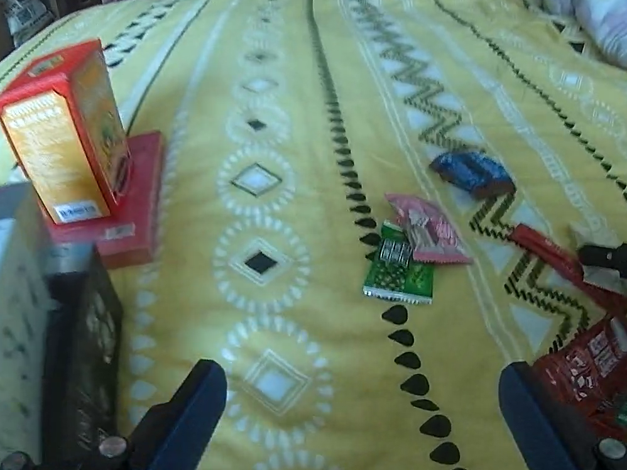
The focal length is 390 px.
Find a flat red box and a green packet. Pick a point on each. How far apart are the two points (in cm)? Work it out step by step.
Flat red box: at (137, 209), depth ≈ 29.5 cm
Green packet: at (399, 275), depth ≈ 28.6 cm
Difference in the image plane ≈ 23.0 cm
Depth difference = 29.5 - 28.6 = 0.9 cm
Distance = √(difference in the image plane² + depth difference²) = √(23.0² + 0.9²) = 23.0 cm
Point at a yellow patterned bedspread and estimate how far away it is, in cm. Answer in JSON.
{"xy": [300, 77], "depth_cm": 48.1}
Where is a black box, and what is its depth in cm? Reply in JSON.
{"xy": [87, 347], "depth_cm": 17.8}
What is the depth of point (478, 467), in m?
0.205
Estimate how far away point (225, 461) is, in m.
0.197
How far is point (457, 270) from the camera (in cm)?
30.1
